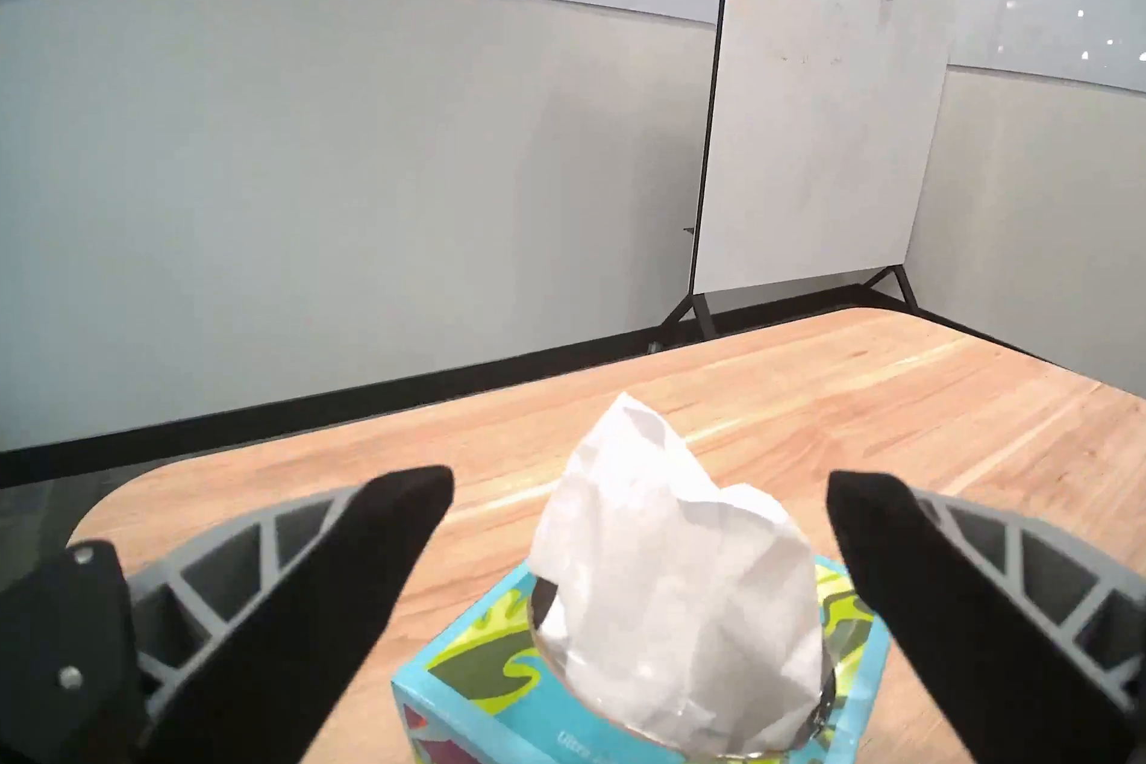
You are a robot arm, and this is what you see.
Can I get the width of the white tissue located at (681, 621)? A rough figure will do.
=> 8cm.
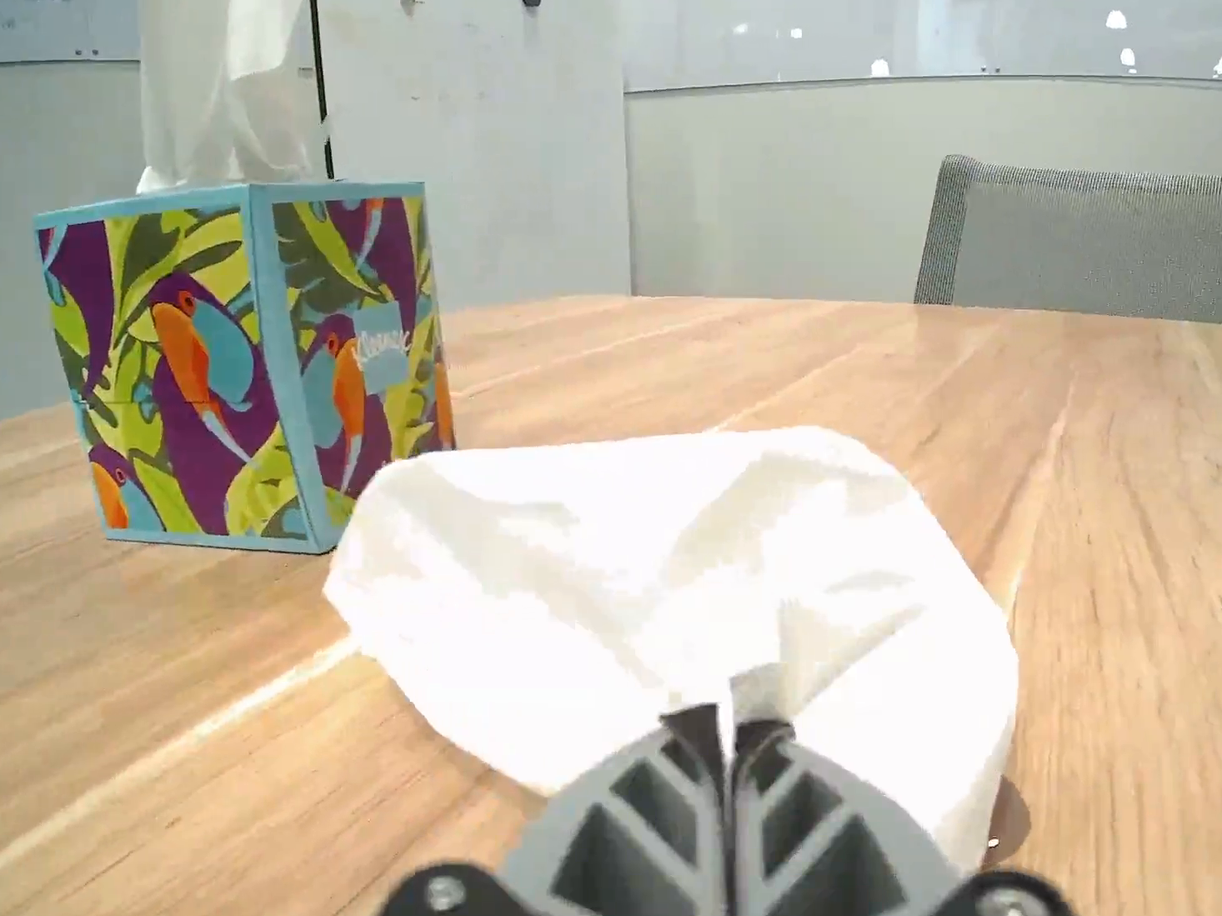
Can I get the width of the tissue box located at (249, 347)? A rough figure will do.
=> 15cm.
